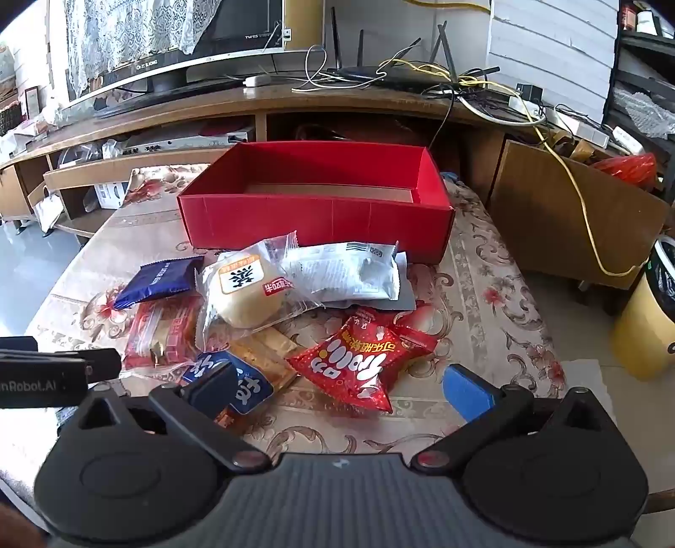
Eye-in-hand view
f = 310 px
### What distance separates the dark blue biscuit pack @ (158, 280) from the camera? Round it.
Maybe 0.25 m.

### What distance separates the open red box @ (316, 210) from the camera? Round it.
Maybe 0.29 m.

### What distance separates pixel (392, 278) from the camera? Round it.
Maybe 0.25 m.

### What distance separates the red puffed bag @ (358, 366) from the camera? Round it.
Maybe 0.22 m.

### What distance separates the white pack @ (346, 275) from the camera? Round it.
Maybe 0.25 m.

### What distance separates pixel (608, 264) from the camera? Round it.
Maybe 0.46 m.

